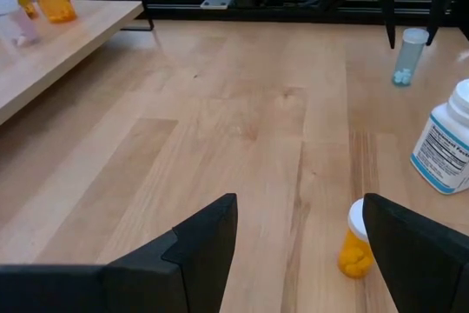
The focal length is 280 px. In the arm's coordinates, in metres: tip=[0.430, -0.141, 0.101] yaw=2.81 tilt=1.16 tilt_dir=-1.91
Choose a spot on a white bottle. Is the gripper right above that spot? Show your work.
White bottle: pixel (465, 136)
Spot straight below the gripper: (285, 304)
Gap right in the picture ≈ 0.126 m
Gap up in the picture ≈ 0.088 m
Picture right, in the arm's axes = (cos(yaw), sin(yaw)) = (cos(2.81), sin(2.81)) = (-0.946, 0.326)
Picture up, in the arm's axes = (-sin(yaw), cos(yaw)) = (-0.326, -0.946)
Move = gap right × picture right + gap up × picture up = 0.126 × (-0.946, 0.326) + 0.088 × (-0.326, -0.946) = (-0.148, -0.042) m
New position = tip + move = (0.430, -0.141) + (-0.148, -0.042) = (0.282, -0.183) m
Length of the move = √((-0.148)² + (-0.042)²) = 0.154 m
Lined up (within 0.02 m)? 0.154 ≥ 0.02, so no
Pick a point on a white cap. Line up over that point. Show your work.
White cap: pixel (414, 35)
Spot straight below the gripper: (285, 304)
Gap right in the picture ≈ 0.148 m
Gap up in the picture ≈ 0.254 m
Picture right, in the arm's axes = (cos(yaw), sin(yaw)) = (cos(2.81), sin(2.81)) = (-0.946, 0.326)
Picture up, in the arm's axes = (-sin(yaw), cos(yaw)) = (-0.326, -0.946)
Move = gap right × picture right + gap up × picture up = 0.148 × (-0.946, 0.326) + 0.254 × (-0.326, -0.946) = (-0.223, -0.192) m
New position = tip + move = (0.430, -0.141) + (-0.223, -0.192) = (0.207, -0.333) m
Length of the move = √((-0.223)² + (-0.192)²) = 0.294 m
Lined up before the move (within 0.02 m)? 0.294 ≥ 0.02, so no
